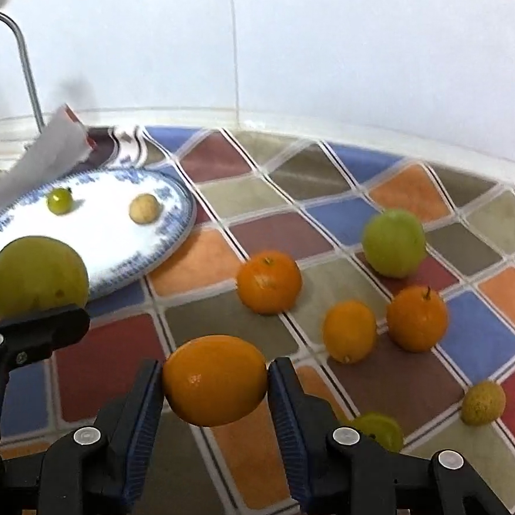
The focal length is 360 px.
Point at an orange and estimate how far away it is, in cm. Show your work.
Location: (215, 379)
Endpoints: (214, 335), (214, 426)
Apparent size = 426 − 335 = 91 px
True size ≈ 3.0 cm
Distance = focal length × true size ÷ apparent size = 360 × 3.0 ÷ 91 = 11.9 cm
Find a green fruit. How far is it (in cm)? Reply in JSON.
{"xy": [394, 238], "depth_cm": 23.0}
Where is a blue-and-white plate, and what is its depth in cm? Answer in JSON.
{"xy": [117, 249], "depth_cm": 29.3}
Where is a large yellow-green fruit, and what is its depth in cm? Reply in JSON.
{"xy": [35, 272], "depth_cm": 14.0}
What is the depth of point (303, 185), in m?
0.36
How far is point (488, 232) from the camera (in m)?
0.29
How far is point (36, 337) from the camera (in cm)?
12.1
